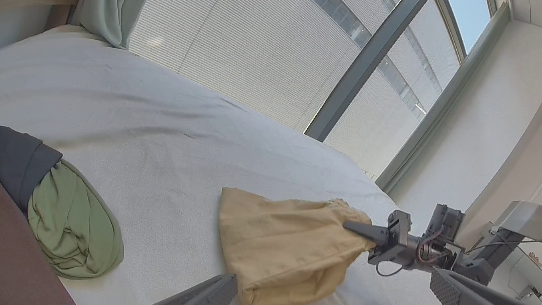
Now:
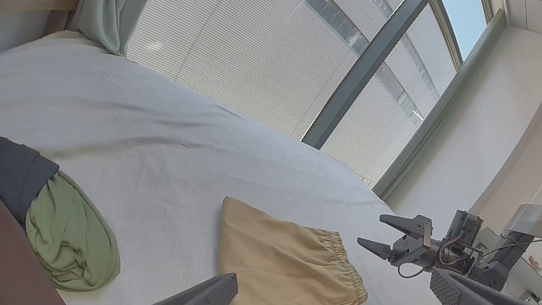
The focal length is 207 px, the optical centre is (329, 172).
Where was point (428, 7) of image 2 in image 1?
[431, 0]
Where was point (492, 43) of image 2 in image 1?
[496, 36]
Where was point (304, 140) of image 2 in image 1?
[306, 132]
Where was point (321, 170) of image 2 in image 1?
[324, 163]
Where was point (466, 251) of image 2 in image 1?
moved
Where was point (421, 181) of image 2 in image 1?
[424, 175]
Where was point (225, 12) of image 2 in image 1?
[227, 5]
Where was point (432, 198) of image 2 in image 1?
[435, 192]
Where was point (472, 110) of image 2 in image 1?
[475, 103]
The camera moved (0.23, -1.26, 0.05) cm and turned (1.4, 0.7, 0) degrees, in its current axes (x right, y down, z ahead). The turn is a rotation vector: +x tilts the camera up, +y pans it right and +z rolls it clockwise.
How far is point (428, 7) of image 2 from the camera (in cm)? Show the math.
In image 1: (431, 0)
Lens distortion: too large to triangulate
Estimated depth ≈ 137.3 cm
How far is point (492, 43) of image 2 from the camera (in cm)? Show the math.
In image 1: (496, 36)
Lens distortion: too large to triangulate
Estimated depth ≈ 177.1 cm
